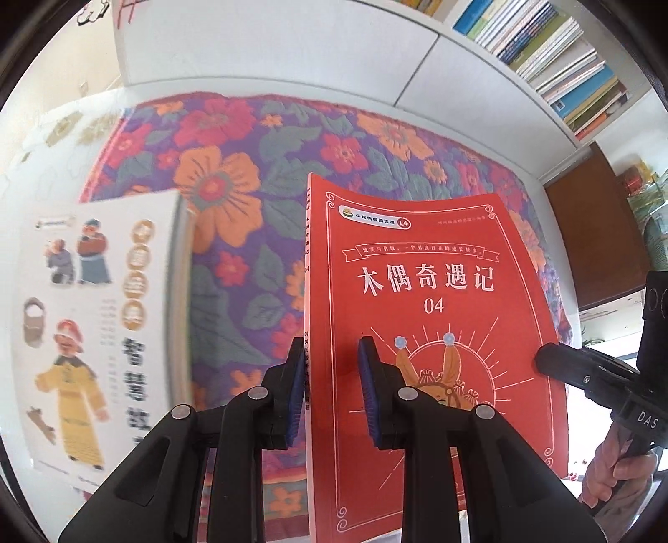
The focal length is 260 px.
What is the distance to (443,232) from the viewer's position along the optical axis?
0.558 ft

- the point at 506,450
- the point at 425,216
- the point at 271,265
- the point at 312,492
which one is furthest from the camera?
the point at 271,265

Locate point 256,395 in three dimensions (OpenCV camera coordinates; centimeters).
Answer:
(-2.5, 3.9, 7.6)

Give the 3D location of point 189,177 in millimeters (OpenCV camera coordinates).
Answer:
(-142, -101, 214)

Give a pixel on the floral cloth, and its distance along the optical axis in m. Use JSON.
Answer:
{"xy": [234, 201], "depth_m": 0.223}

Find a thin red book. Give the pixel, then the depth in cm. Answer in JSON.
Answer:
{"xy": [426, 301], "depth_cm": 14.4}

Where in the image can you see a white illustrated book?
[105,334]

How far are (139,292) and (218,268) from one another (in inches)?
3.19

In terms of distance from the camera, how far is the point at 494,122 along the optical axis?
14.80 inches

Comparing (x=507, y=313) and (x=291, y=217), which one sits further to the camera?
(x=291, y=217)

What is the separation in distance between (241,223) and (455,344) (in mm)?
196

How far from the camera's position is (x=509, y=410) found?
0.355 feet

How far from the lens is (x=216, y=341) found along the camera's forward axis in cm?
18.3

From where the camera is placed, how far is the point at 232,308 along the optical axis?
0.639ft

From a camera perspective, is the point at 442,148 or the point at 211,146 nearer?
the point at 211,146

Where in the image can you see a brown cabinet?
(601, 226)

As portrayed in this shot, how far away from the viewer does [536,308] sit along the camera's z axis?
131mm

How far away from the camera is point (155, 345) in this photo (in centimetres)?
11.9

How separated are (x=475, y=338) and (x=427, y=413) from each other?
88 millimetres

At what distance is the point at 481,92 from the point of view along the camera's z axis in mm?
316

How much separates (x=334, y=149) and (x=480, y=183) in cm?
25.8
